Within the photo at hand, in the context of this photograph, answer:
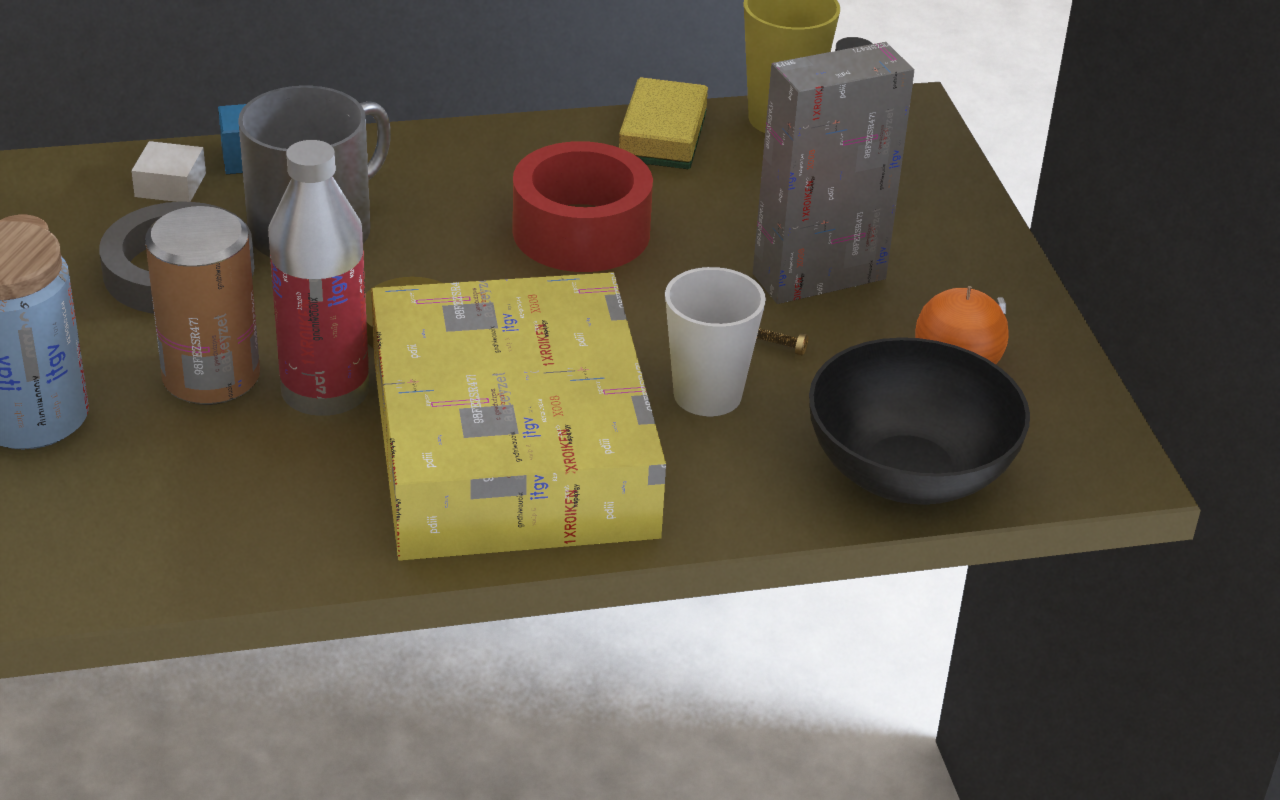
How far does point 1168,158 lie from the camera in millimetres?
1685

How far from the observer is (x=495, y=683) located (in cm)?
245.4

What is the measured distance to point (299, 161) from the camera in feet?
4.477

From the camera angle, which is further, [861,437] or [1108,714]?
[1108,714]

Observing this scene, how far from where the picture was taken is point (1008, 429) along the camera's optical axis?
4.719 feet

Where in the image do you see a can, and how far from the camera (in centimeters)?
(203, 304), 141.5 centimeters

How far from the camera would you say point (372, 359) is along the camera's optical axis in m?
1.518

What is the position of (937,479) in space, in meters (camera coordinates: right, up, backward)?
(0.186, -0.050, -1.364)

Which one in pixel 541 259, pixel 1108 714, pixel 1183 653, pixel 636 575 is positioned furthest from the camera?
pixel 1108 714

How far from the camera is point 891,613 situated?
256.8cm

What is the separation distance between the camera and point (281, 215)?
4.557 feet

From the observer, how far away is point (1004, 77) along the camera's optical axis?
3554mm

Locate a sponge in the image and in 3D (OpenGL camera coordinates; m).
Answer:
[664, 122], at (0.019, 0.220, -1.727)

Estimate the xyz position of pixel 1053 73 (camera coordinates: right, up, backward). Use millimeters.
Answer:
(677, 534, -3571)

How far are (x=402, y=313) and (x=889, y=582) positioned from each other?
4.172 feet

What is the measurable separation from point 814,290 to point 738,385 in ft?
0.498

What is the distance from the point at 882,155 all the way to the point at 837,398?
194mm

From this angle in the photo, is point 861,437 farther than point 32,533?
Yes

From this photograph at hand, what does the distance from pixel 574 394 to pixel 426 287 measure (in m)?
0.151
